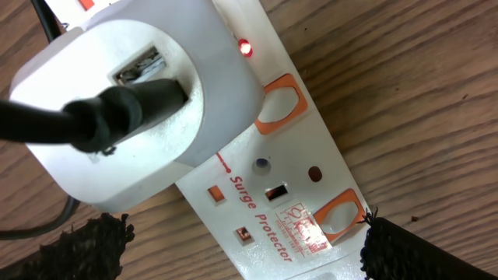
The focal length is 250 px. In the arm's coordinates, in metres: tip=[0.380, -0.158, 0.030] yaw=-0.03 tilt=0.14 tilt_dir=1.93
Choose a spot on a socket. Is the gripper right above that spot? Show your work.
Socket: pixel (281, 194)
Spot straight below the gripper: (247, 214)
Gap right in the picture ≈ 0.013 m
Gap up in the picture ≈ 0.009 m
Picture right, in the arm's axes = (cos(yaw), sin(yaw)) = (cos(-0.03), sin(-0.03)) = (1.000, -0.030)
Picture up, in the arm's axes = (-sin(yaw), cos(yaw)) = (0.030, 1.000)
Move = gap right * picture right + gap up * picture up = 0.013 * (1.000, -0.030) + 0.009 * (0.030, 1.000) = (0.013, 0.009) m
Target = tip + move = (0.380, -0.158) + (0.013, 0.009) = (0.393, -0.149) m
Length of the move = sqrt(0.013^2 + 0.009^2) = 0.016 m
Lined up (within 0.02 m)? 0.016 < 0.02, so yes
